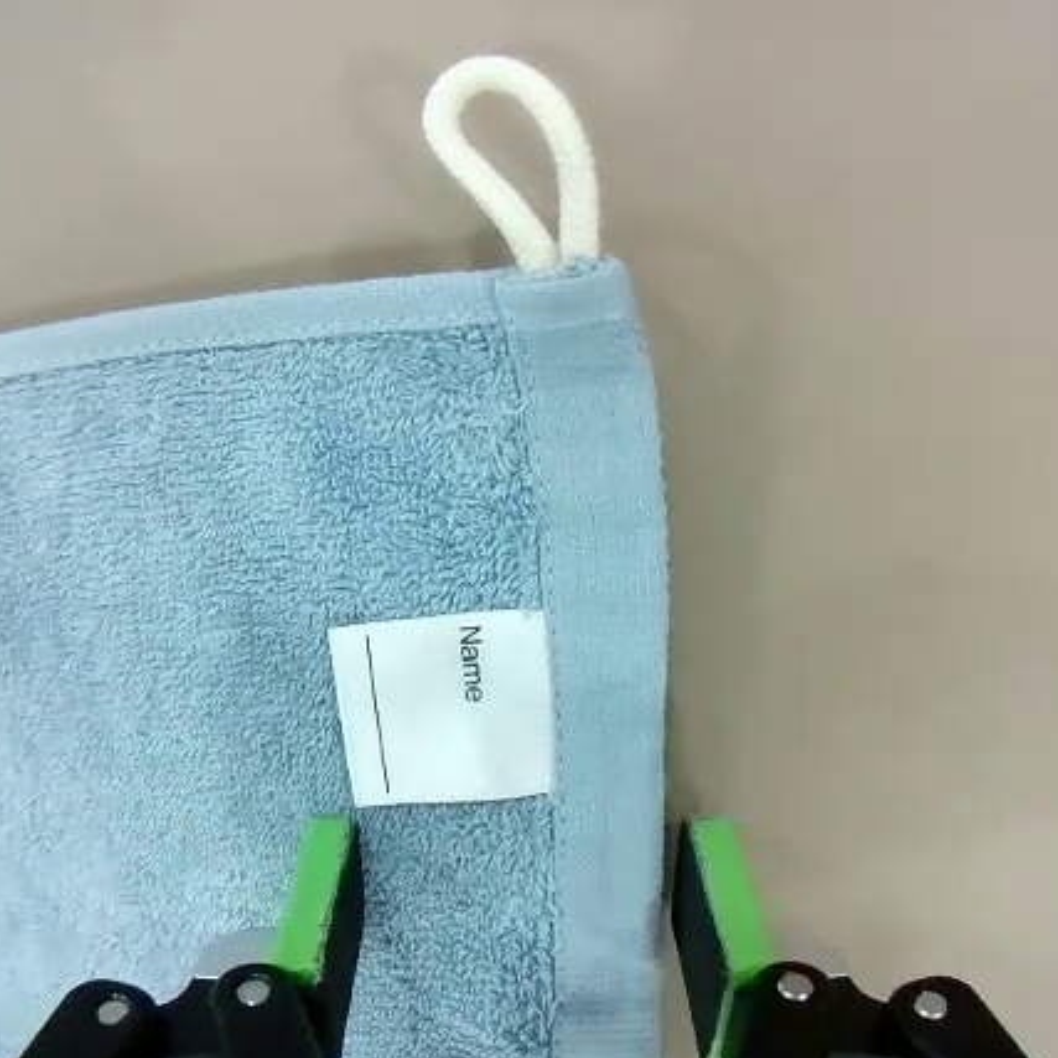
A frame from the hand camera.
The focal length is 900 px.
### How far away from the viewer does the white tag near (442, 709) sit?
Approximately 5.5 inches.

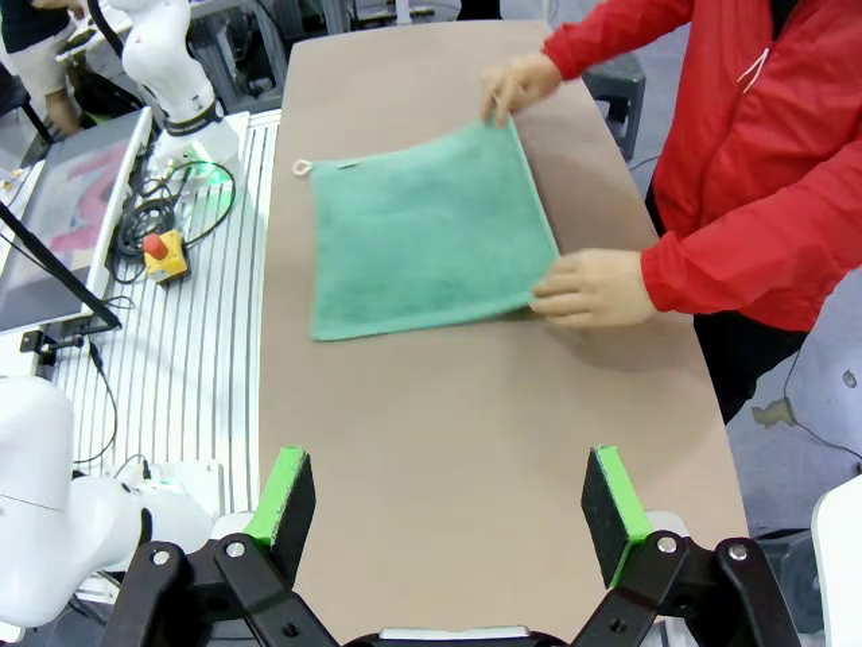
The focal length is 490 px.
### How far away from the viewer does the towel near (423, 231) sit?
Approximately 27.7 inches.

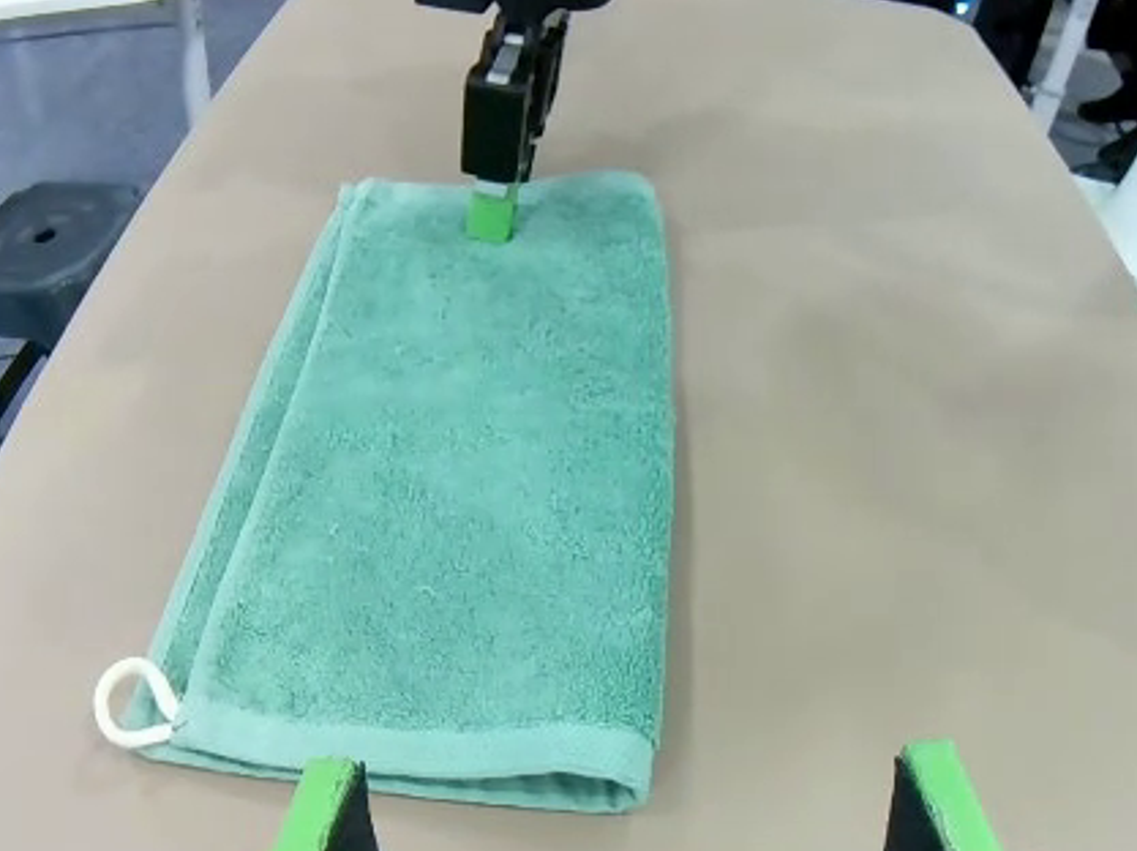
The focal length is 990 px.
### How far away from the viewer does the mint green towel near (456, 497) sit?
Approximately 15.2 inches.

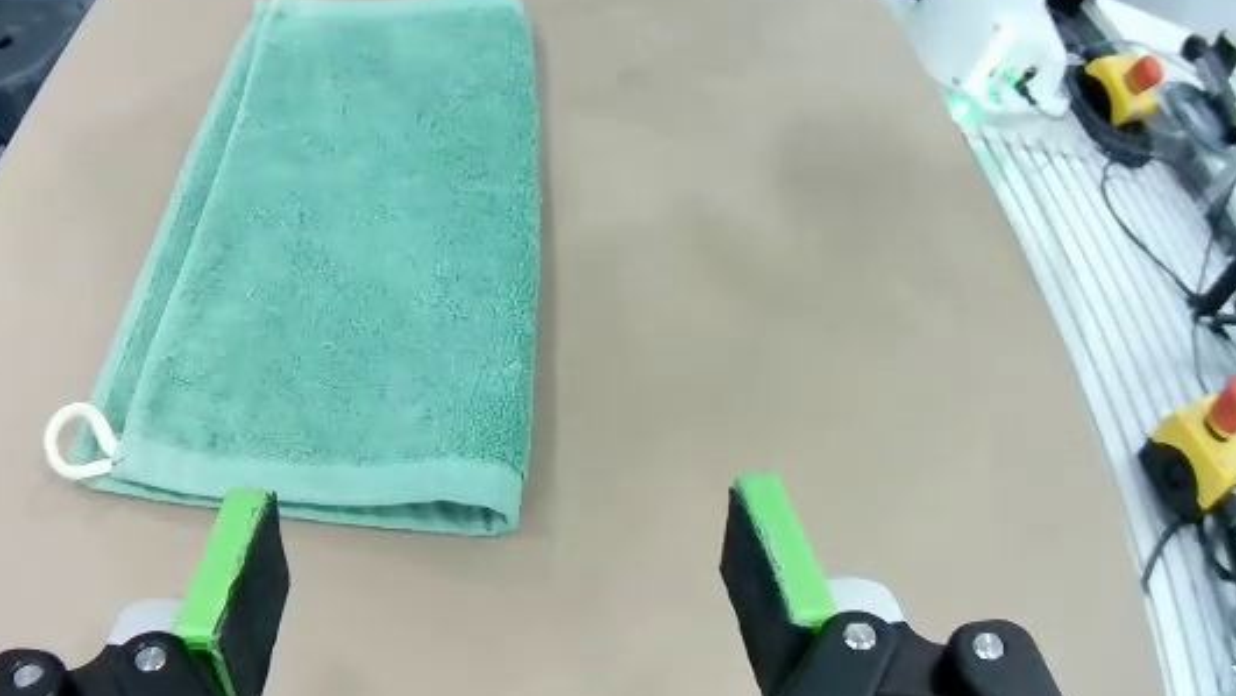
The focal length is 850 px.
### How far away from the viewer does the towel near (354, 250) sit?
Approximately 15.5 inches.

